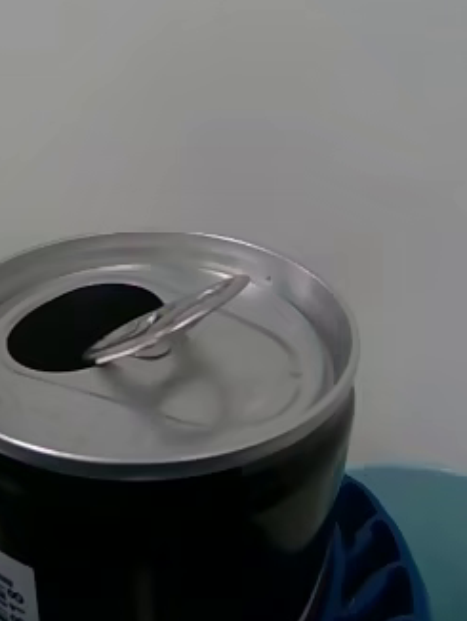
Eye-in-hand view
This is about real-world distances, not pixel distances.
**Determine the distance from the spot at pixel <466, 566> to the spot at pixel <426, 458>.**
Just about 83 mm.

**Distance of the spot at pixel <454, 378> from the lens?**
About 434 mm.

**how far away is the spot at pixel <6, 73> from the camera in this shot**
The spot at pixel <6, 73> sits about 523 mm away.

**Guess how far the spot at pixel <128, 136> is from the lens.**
The camera is 488 mm from the spot at pixel <128, 136>.

